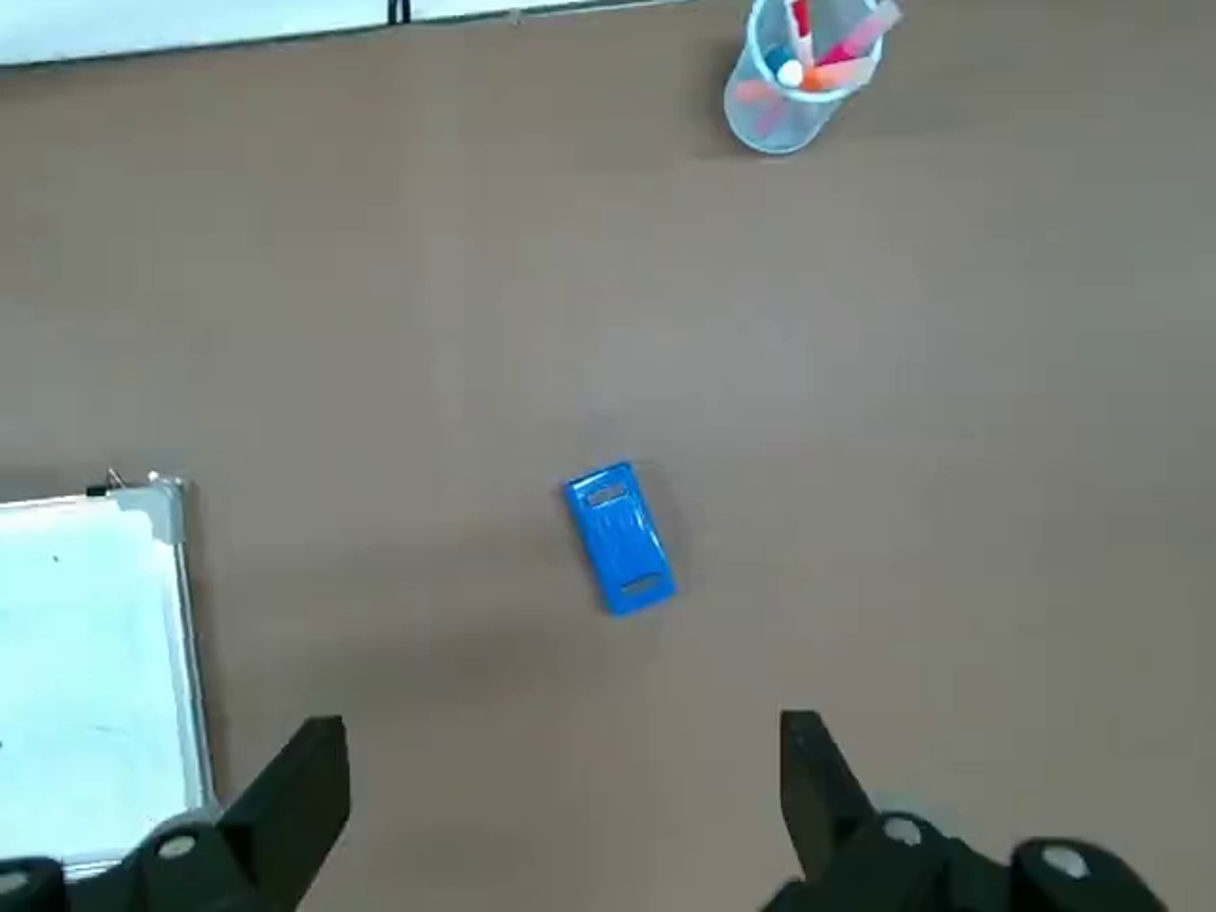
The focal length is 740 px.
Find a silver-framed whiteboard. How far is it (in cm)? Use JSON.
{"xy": [103, 732], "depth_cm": 55.7}
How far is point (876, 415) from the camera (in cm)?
57.6
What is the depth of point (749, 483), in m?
0.58
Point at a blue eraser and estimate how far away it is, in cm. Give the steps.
Location: (605, 502)
Edge pixels: (595, 472), (647, 607)
Size in pixels = √((647 - 595)² + (607 - 472)²) = 145 px
Actual size ≈ 10.7 cm
Depth = focal length · actual size / size in pixels = 740 · 10.7 / 145 = 54.6 cm
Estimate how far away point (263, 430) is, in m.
0.57
